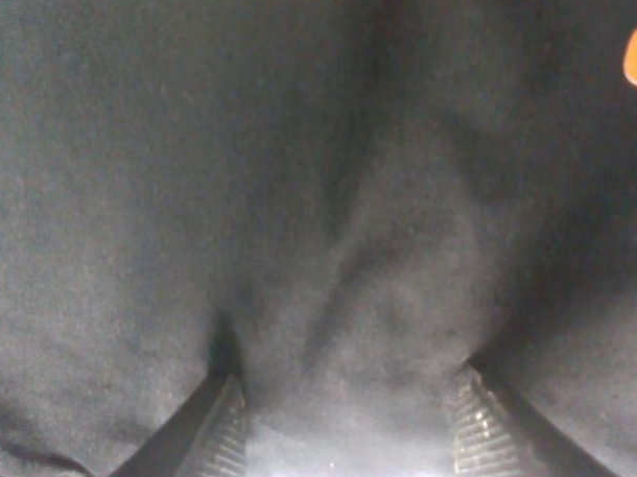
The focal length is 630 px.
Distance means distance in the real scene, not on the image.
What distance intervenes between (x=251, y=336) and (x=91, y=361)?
1.31 inches

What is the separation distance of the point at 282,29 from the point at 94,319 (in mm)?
64

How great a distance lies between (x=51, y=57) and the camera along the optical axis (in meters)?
0.10

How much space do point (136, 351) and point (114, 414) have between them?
20mm

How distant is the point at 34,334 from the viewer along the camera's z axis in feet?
0.40

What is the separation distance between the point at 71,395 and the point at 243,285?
0.155 ft

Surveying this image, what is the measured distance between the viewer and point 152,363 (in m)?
0.12

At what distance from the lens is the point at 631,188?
95 millimetres

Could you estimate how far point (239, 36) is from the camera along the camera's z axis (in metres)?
0.09

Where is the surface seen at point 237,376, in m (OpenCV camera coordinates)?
(-0.015, 0.026, 0.121)

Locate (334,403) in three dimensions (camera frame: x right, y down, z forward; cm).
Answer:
(0.3, 3.2, 12.4)

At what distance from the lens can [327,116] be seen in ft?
0.32

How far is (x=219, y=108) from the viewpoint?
98 millimetres

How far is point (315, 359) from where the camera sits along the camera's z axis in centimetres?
11.9

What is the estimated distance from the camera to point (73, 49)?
0.10 metres

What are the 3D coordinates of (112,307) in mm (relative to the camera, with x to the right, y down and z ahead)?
(-38, 13, 117)

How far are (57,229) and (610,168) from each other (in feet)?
0.30
